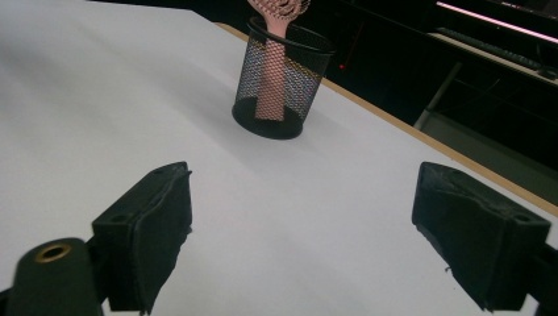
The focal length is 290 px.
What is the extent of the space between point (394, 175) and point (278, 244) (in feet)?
0.586

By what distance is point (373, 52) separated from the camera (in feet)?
5.775

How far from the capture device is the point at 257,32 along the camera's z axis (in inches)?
10.11

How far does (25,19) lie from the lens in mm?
358

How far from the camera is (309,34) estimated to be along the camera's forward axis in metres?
0.305

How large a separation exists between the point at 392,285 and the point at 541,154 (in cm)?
162.6

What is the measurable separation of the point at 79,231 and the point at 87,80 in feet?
0.629

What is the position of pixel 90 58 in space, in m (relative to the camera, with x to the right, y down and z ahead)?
(-0.216, -0.114, 0.326)

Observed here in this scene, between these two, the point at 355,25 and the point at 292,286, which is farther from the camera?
the point at 355,25

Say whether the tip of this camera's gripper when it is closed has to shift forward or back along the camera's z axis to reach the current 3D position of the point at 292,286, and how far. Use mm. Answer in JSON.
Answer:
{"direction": "forward", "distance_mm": 59}

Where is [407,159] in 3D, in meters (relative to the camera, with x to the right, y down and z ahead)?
(0.159, 0.003, 0.352)

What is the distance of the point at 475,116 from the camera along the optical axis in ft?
4.798

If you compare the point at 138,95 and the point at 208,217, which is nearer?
the point at 208,217

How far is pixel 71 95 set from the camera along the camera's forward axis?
260 millimetres

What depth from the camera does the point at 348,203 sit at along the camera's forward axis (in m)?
0.250

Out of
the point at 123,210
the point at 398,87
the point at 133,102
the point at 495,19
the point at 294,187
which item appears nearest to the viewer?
the point at 123,210

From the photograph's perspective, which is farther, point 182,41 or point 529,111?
point 529,111

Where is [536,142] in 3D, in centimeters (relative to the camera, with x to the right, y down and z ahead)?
(121.4, -7.0, 133.7)

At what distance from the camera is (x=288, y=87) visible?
27.3cm

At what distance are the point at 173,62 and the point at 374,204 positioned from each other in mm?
313

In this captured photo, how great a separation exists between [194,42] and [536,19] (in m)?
1.461

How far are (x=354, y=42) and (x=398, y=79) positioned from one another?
0.380 meters

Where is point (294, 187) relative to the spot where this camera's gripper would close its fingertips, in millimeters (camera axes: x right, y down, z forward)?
(5, 19, 134)

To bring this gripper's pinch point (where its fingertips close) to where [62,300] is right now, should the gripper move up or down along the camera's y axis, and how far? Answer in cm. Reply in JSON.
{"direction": "down", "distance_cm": 1.6}

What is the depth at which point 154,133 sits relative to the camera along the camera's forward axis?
251mm

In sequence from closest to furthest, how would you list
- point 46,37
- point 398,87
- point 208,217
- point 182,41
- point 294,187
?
point 208,217, point 294,187, point 46,37, point 182,41, point 398,87

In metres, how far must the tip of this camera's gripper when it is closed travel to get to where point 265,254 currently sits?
0.092
